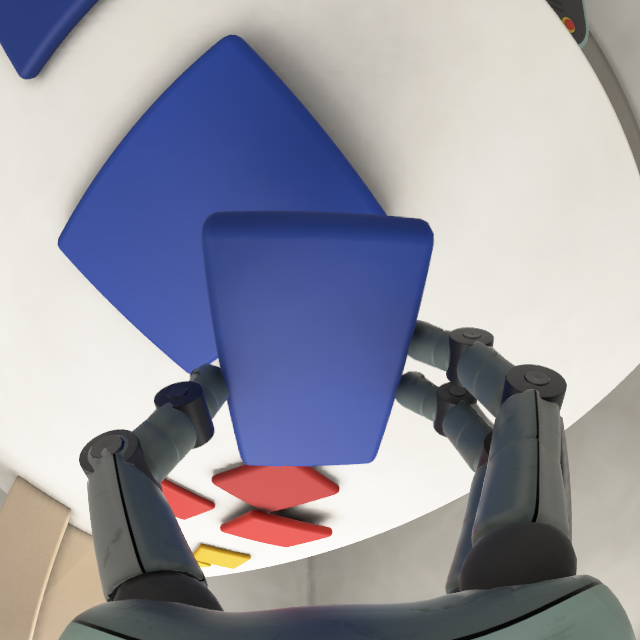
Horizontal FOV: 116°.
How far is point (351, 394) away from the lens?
0.408 ft

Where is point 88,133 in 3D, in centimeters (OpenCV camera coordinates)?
(-18.7, -15.1, 17.7)

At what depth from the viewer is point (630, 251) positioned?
232 mm

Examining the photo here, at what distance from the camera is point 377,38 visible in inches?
6.07

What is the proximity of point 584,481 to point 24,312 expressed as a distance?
2.323 meters

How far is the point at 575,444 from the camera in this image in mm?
1403

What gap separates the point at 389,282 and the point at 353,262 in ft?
0.045

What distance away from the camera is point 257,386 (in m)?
0.119

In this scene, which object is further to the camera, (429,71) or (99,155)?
(99,155)

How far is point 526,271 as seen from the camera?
25.0cm

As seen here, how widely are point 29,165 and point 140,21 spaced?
16.4 centimetres

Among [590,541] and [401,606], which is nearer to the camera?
[401,606]

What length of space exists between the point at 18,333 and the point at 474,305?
53.6 centimetres

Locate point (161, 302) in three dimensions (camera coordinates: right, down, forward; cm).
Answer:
(-12.5, -1.4, 22.9)

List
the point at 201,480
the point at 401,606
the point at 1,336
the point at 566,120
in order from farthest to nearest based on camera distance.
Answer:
the point at 201,480 > the point at 1,336 > the point at 566,120 > the point at 401,606

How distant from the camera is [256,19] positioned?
0.474 ft

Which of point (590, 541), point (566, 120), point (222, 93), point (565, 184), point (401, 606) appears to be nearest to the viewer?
point (401, 606)

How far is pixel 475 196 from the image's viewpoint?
0.216 meters

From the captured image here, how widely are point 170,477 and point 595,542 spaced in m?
2.033

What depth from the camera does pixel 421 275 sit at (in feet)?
0.319

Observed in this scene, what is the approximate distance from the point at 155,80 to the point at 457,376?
0.864 ft

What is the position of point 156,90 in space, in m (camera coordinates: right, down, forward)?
(-0.119, -0.168, 0.167)

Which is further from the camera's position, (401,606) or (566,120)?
(566,120)
